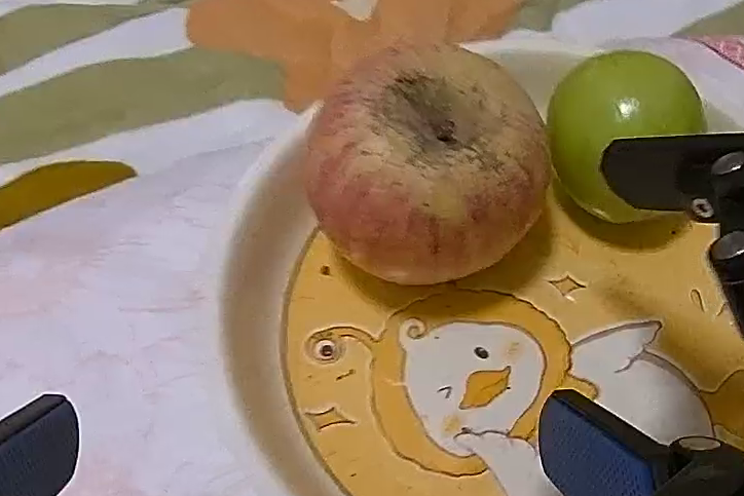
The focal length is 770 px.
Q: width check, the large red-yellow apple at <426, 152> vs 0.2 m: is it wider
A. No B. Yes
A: A
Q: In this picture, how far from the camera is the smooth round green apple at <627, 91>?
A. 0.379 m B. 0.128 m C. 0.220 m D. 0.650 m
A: C
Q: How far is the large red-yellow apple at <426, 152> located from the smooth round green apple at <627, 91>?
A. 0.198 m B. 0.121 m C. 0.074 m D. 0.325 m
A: C
